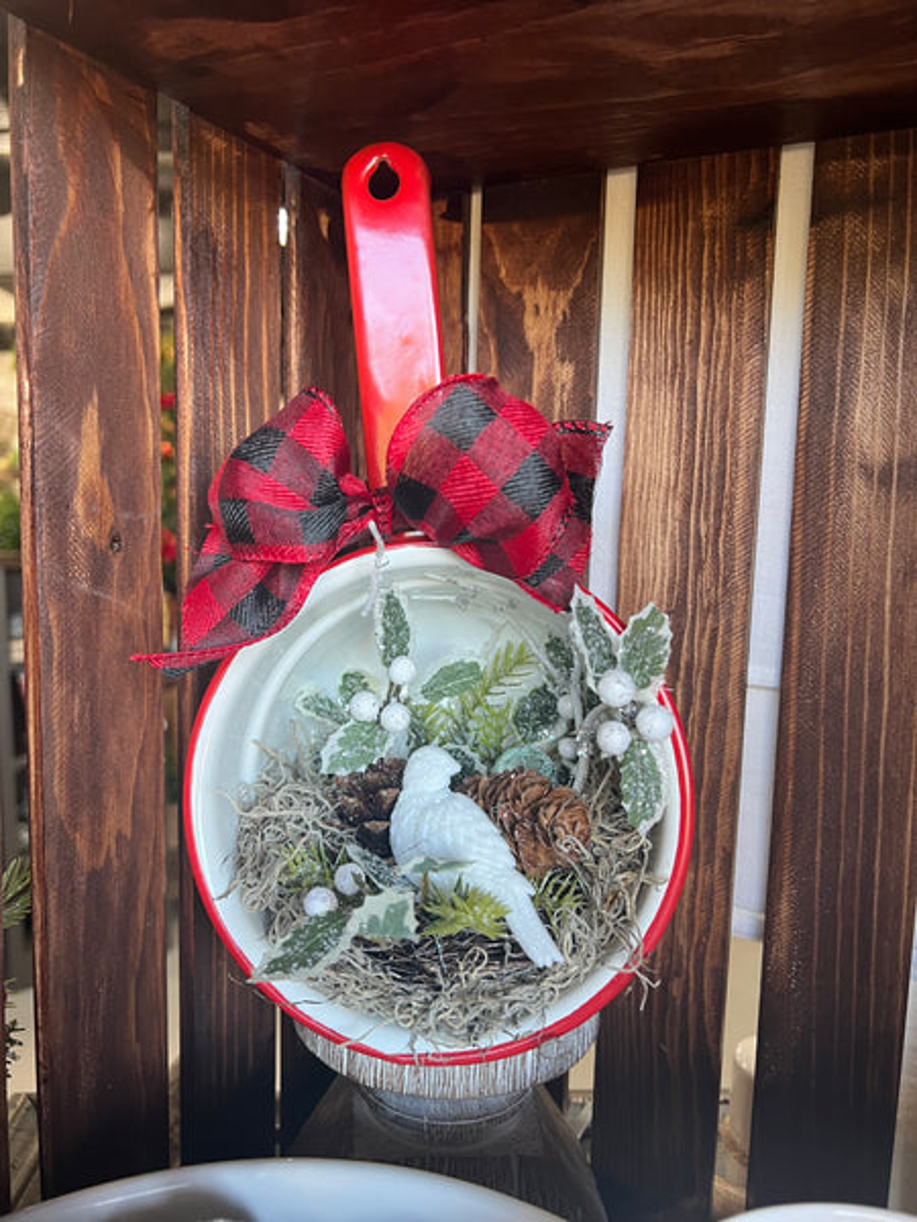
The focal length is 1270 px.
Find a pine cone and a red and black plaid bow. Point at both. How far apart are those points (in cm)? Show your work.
Pine cone: pixel (534, 817), depth ≈ 40.8 cm
Red and black plaid bow: pixel (430, 489), depth ≈ 41.2 cm
Gap across the image ≈ 11.1 cm
Depth gap = 41.2 - 40.8 = 0.4 cm
Distance = sqrt(gap across the image^2 + depth gap^2) = sqrt(11.1^2 + 0.4^2) = 11.1 cm
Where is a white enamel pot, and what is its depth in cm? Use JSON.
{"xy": [267, 717], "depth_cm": 45.1}
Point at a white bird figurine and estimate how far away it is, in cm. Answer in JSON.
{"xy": [463, 848], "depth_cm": 40.1}
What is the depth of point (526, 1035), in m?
0.401
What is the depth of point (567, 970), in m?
0.400
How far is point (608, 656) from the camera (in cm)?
40.8
